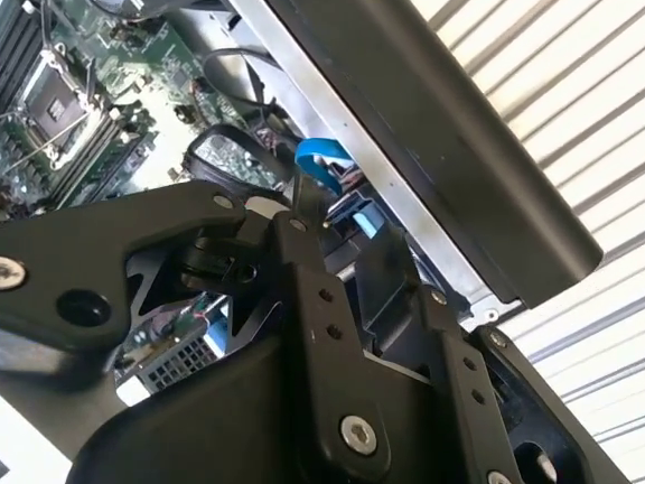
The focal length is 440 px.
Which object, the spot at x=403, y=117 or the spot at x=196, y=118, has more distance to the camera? the spot at x=196, y=118
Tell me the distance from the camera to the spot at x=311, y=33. roughly 0.159 m
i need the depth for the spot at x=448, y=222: roughly 0.161 m
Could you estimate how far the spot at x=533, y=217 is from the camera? roughly 0.152 m
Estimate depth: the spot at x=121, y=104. roughly 0.382 m
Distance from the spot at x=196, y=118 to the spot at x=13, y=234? roughly 0.310 m
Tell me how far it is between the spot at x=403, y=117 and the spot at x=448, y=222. roughly 0.041 m
